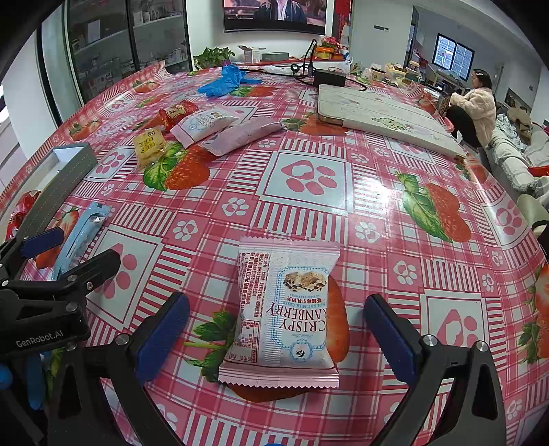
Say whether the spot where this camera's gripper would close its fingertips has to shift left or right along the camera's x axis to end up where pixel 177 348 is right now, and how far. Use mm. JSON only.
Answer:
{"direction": "left", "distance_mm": 55}

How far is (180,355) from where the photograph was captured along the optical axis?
0.301 feet

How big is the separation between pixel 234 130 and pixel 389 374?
0.235 m

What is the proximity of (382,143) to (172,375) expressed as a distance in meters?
0.293

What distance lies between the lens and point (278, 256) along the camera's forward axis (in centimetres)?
11.0

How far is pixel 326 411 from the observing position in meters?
0.076

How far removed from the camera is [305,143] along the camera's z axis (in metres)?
0.202

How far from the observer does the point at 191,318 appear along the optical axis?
0.104m

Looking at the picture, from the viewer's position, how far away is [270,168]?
17.6 cm

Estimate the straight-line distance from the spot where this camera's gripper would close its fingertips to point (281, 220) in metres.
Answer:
0.049

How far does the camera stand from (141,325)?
7.0 cm

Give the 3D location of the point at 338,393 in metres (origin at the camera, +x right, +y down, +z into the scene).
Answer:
(0.031, 0.080, 0.082)

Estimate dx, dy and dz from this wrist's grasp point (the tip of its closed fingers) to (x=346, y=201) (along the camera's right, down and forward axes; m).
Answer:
(0.052, -0.062, 0.027)

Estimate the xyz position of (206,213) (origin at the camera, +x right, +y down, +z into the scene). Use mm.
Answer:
(-51, -15, 147)

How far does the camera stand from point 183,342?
96mm

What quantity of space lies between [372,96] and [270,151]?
0.926ft

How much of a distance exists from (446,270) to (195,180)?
216mm

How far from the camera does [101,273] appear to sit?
9.6 centimetres

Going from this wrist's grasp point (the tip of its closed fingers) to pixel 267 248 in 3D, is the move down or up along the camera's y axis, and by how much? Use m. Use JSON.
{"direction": "up", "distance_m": 0.029}

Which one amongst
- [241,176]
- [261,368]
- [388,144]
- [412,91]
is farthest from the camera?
[412,91]

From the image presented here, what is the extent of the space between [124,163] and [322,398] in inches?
11.38

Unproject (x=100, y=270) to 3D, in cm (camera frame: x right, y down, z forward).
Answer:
(-10.9, 2.2, 9.6)

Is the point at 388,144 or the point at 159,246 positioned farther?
the point at 388,144

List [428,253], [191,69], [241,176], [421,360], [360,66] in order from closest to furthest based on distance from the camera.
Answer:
[421,360]
[428,253]
[241,176]
[191,69]
[360,66]

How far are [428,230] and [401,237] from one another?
0.105ft

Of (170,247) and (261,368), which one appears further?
(170,247)

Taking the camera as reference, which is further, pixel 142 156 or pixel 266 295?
pixel 142 156
